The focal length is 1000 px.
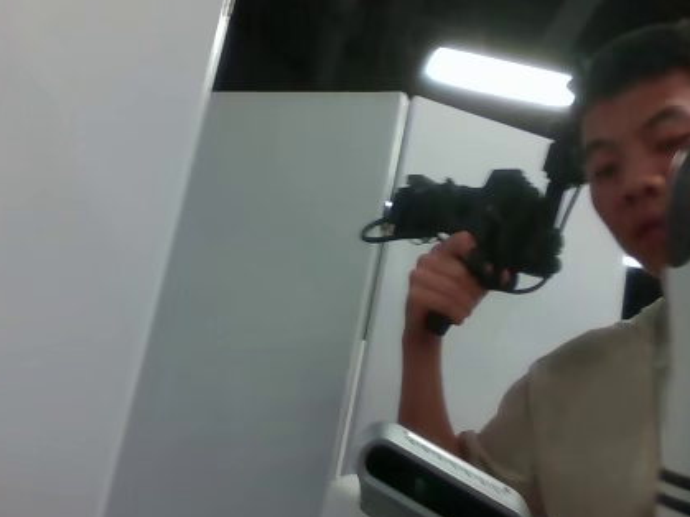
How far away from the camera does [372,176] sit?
161.6cm

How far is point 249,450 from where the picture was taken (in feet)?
5.006

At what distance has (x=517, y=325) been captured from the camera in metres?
1.609

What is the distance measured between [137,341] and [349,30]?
438.1cm

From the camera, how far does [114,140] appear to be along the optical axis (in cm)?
94.6

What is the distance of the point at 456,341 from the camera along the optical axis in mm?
1575

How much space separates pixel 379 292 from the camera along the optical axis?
157.0cm

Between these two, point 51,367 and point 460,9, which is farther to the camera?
point 460,9

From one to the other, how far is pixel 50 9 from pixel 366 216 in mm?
727

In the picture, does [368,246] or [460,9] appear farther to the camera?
[460,9]

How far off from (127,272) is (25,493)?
21.5cm

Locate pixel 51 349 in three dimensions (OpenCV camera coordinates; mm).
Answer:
(-262, 82, 885)

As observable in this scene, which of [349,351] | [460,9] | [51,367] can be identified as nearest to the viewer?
[51,367]

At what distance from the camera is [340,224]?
160.7 cm

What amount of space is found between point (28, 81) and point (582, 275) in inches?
39.86

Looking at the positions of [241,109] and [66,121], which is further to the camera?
[241,109]

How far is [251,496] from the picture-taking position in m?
1.505

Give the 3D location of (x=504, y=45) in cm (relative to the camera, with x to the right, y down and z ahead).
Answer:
(79.3, -106.5, 513.7)

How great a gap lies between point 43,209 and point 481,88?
3937 millimetres

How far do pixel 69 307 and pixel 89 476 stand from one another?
0.504 feet

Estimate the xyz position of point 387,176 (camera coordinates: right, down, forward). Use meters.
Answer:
(0.068, -0.130, 1.612)

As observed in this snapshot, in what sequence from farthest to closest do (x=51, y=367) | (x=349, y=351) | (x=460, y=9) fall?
(x=460, y=9)
(x=349, y=351)
(x=51, y=367)

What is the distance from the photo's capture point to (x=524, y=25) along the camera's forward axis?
4.894 m
